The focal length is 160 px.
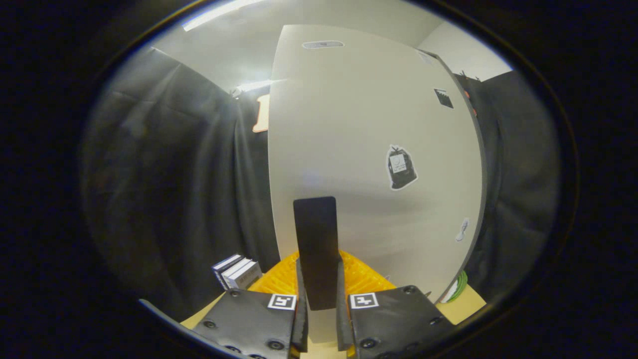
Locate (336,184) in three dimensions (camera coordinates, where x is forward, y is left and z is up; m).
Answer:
(0.162, -0.013, 0.001)

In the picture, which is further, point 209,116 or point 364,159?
point 209,116

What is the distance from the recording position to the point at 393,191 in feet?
0.537

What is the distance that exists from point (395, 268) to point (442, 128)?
21.3 cm

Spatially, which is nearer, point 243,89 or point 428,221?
point 428,221

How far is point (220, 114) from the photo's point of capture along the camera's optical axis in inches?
29.44

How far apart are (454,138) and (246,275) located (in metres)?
0.664

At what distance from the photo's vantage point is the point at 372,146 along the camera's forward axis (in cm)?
16.1

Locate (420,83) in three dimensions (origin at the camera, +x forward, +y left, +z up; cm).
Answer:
(15.4, -13.9, 16.8)

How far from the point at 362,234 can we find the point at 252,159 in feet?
2.709

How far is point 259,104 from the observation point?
2.700 feet

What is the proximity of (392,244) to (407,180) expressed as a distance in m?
0.085

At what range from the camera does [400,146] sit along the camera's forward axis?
0.528 ft

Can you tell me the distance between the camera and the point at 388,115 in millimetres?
159

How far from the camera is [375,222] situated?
0.539 ft

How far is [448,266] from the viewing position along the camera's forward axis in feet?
0.544

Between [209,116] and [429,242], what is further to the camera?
[209,116]

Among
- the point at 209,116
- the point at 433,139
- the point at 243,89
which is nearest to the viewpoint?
the point at 433,139

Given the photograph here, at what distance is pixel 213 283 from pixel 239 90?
1400 millimetres

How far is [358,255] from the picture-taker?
0.537ft

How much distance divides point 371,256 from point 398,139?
15.4 centimetres

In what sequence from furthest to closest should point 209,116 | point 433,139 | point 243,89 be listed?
point 243,89 → point 209,116 → point 433,139

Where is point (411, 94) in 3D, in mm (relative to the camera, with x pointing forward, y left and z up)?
(156, -114, 135)
